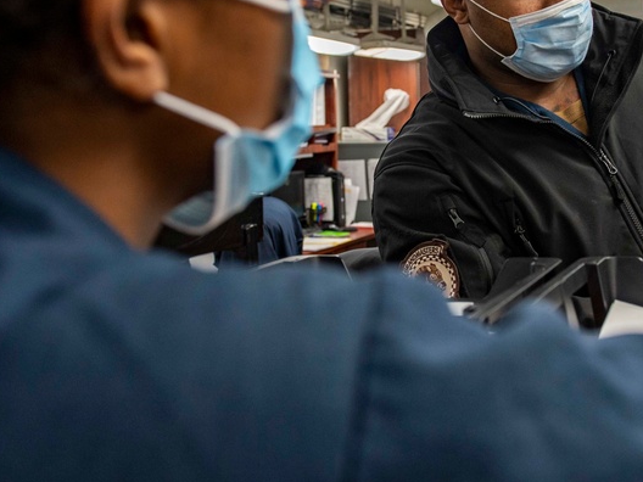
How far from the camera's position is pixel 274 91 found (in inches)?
20.8

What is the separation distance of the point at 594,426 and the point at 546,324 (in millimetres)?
52

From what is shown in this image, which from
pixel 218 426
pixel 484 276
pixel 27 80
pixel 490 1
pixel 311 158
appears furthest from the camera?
pixel 311 158

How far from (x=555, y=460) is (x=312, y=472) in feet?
0.32

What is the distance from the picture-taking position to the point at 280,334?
0.32m

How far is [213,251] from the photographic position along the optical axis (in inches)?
45.1

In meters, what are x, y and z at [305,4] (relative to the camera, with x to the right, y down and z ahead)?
(-0.01, -0.21, 0.65)

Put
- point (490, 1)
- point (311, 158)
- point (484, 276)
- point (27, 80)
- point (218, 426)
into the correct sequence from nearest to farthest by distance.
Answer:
point (218, 426) < point (27, 80) < point (484, 276) < point (490, 1) < point (311, 158)

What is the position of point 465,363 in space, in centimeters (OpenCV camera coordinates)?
(6, 5, 32)

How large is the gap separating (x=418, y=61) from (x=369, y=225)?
3.66 metres

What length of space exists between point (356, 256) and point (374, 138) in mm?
4255

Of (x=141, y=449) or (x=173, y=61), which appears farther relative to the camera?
(x=173, y=61)

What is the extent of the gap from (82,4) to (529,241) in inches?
37.3

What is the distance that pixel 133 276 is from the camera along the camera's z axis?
35 centimetres

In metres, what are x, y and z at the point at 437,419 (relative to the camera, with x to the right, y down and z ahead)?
(0.05, 0.07, 0.31)

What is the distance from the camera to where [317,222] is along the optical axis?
4802 millimetres

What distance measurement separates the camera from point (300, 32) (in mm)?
556

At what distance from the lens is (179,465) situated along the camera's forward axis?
1.02ft

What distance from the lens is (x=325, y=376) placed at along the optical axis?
312 mm

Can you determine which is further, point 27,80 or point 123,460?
point 27,80

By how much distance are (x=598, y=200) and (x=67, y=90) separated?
1004 millimetres

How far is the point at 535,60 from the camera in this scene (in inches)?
53.7

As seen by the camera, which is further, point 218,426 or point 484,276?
point 484,276
